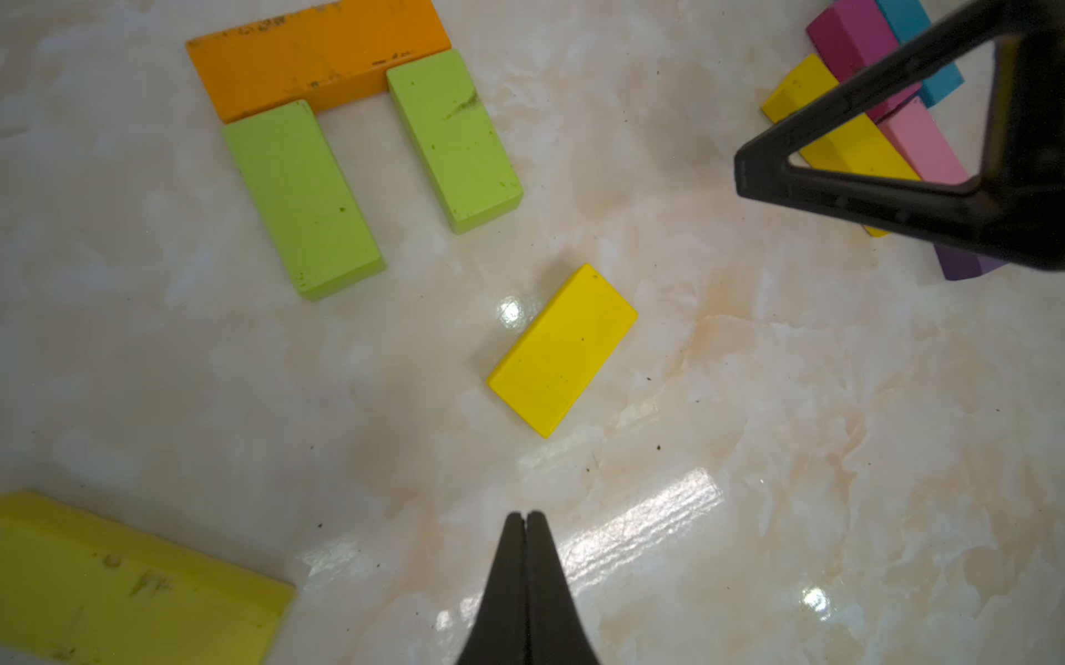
Please tell me how long the yellow block at (562, 348) is. (in cm)

about 5.9 centimetres

Not the length, the width: how wide is the yellow block at (562, 348) in cm?

about 3.1 centimetres

Say which is nearer to the lens: the orange block at (317, 55) or the olive-yellow block at (115, 587).

the olive-yellow block

What distance is the yellow block at (562, 348) from the camera at in cm?

about 14.2 centimetres

